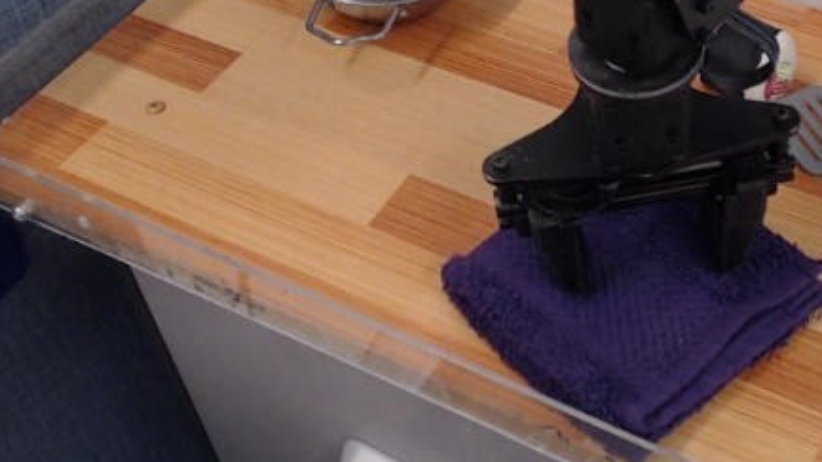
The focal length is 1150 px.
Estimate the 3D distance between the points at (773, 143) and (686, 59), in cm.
6.4
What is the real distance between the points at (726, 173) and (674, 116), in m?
0.045
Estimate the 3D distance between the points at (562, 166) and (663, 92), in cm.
5.5
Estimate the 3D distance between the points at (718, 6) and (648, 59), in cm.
2.4
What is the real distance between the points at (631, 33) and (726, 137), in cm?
6.9
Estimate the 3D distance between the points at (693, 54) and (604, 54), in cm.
2.6
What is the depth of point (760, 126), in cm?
37.3
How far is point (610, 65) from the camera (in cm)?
33.4
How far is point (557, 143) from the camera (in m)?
0.376
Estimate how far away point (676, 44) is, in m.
0.328
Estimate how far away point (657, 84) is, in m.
0.328
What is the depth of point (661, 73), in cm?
32.9
